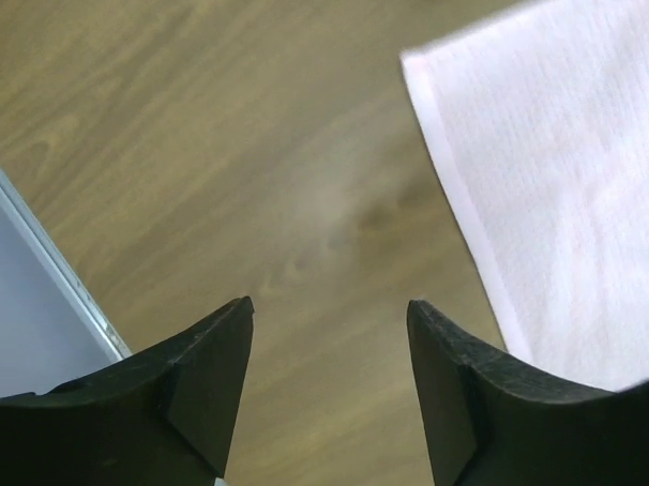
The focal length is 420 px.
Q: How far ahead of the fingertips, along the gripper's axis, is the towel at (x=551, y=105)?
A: 12.8 cm more.
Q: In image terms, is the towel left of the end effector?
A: no
